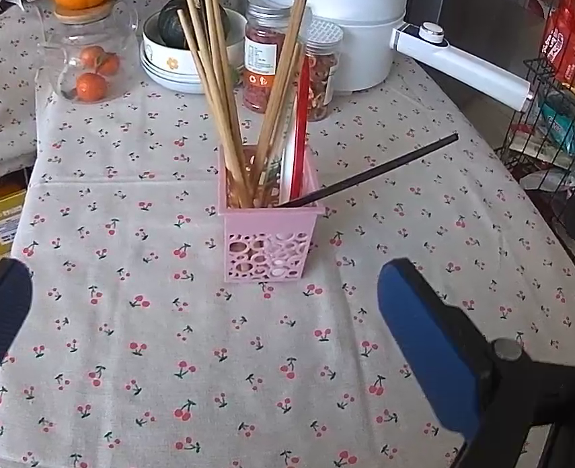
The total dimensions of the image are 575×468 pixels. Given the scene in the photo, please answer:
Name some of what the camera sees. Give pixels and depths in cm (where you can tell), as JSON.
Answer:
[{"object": "white pot", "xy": [333, 5], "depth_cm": 44.3}, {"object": "pink perforated utensil holder", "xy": [270, 239], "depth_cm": 32.3}, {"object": "bowl", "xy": [178, 52]}, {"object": "black chopstick", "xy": [376, 170]}]

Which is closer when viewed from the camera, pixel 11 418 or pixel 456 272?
pixel 11 418

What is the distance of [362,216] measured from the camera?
435 millimetres

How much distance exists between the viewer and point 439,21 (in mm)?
670

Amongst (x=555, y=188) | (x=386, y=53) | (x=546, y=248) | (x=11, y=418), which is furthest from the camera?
(x=555, y=188)

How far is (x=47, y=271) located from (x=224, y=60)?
24.9 cm

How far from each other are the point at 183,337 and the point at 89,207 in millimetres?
174

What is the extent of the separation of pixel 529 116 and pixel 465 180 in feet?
0.967

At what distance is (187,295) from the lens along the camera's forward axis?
353mm

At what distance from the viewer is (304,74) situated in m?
0.313

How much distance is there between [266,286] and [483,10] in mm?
884

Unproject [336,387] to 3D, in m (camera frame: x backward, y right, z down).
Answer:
(-0.317, 0.043, 0.124)

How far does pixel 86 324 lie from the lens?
31.7 centimetres

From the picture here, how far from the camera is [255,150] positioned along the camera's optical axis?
337 mm

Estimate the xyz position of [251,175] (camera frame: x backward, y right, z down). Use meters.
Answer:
(-0.331, -0.029, -0.047)

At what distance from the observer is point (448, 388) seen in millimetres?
82

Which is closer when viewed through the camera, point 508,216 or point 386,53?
point 508,216

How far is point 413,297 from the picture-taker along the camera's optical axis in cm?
10.0
